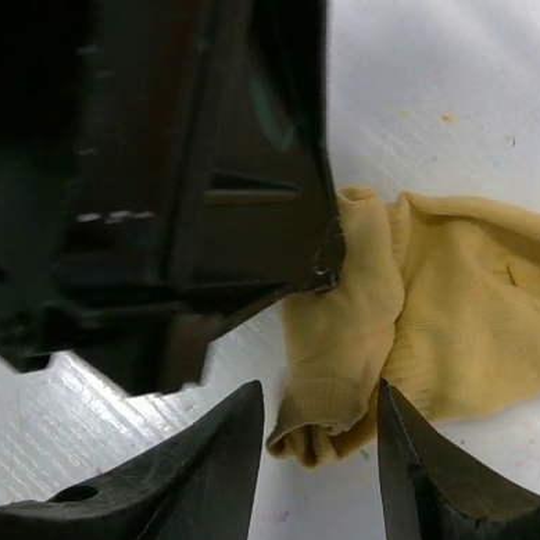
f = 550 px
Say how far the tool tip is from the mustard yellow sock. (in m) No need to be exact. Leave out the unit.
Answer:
0.05
